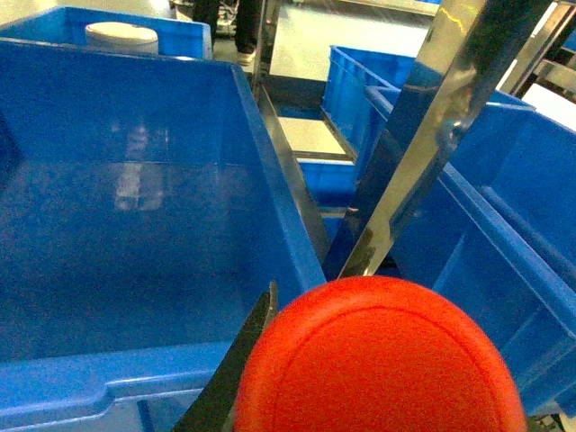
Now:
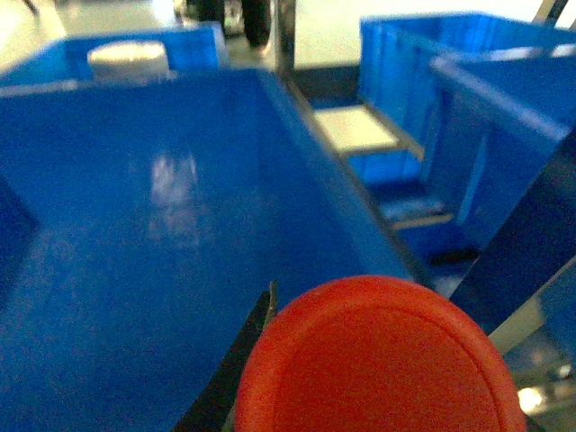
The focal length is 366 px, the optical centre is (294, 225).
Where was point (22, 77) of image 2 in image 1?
[24, 33]
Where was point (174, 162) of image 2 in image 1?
[150, 128]
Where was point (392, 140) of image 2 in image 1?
[341, 153]
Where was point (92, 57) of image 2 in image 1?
[90, 28]
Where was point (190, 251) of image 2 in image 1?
[153, 199]
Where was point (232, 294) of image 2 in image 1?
[182, 235]
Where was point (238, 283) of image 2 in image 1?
[188, 227]
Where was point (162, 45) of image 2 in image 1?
[155, 32]
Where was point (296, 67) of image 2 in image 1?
[271, 74]
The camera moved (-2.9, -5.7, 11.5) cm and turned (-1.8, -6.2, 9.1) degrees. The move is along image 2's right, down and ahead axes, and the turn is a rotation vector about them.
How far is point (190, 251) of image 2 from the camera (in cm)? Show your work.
Match in image 1: (153, 199)
Lens distortion: small
Corrected for the turn = (153, 199) rotated by (1.8, 6.2, -9.1) degrees = (193, 207)
Parallax in y = 207 - 251 = -44 px
Pixels from centre = 207 - 225 = -18 px
Depth = (focal length × move down - pixels from centre × move ahead) / parallax = (366 × (-5.7) - (-18) × 11.5) / (-44) = (-2086.2 - (-207)) / (-44) = -1879.2 / (-44) = 42.7 cm
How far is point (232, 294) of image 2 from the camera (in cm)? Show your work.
Match in image 1: (182, 235)
Lens distortion: small
Corrected for the turn = (182, 235) rotated by (1.8, 6.2, -9.1) degrees = (226, 237)
Parallax in y = 237 - 294 = -57 px
Pixels from centre = 237 - 225 = 12 px
Depth = (focal length × move down - pixels from centre × move ahead) / parallax = (366 × (-5.7) - 12 × 11.5) / (-57) = (-2086.2 - 138) / (-57) = -2224.2 / (-57) = 39.0 cm
